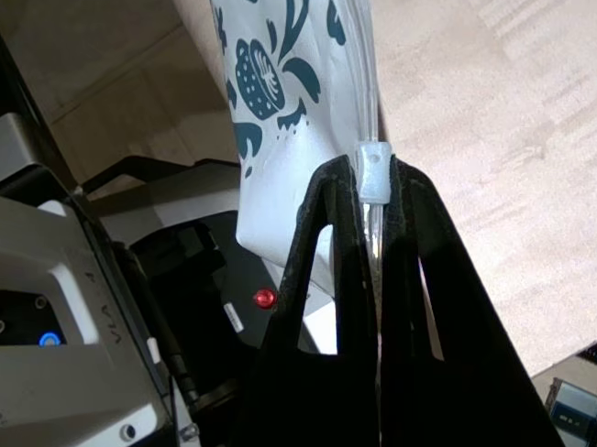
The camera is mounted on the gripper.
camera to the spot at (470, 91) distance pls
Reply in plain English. The spot at (470, 91) lies at roughly 27.7 centimeters from the camera.
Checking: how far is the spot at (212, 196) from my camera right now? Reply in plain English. The distance between the camera and the spot at (212, 196) comes out to 85.9 centimeters.
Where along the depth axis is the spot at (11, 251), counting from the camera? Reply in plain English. The spot at (11, 251) is at a depth of 36.6 centimeters.
